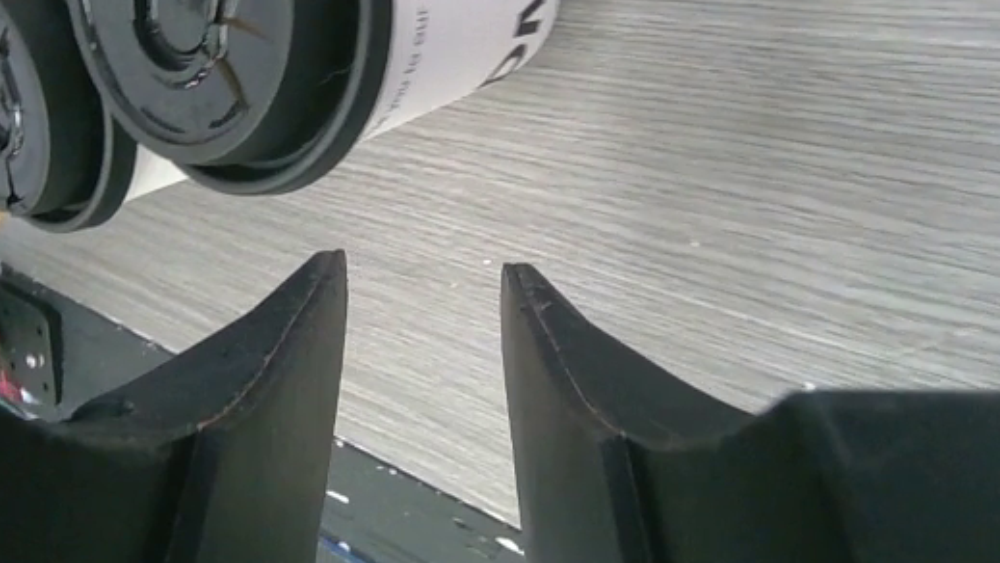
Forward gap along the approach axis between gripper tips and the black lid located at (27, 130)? 0.060 metres.
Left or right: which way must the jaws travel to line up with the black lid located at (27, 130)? Left.
